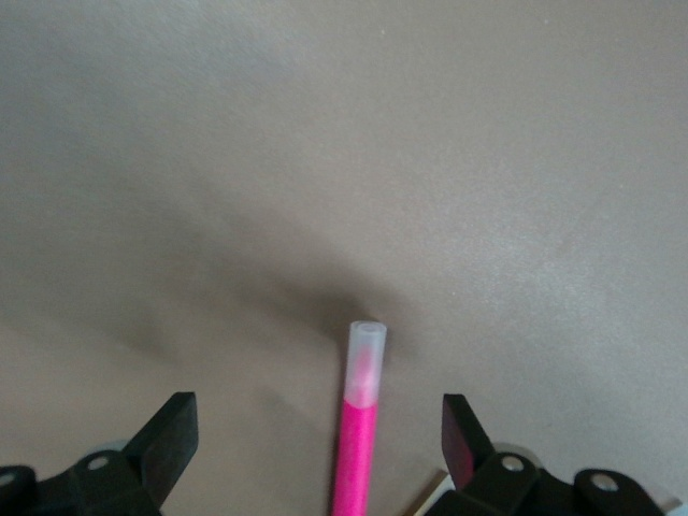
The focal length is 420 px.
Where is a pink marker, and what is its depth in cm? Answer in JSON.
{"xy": [357, 441], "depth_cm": 18.8}
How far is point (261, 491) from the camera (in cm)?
20.2
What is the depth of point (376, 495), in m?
0.204
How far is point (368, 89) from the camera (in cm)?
16.3
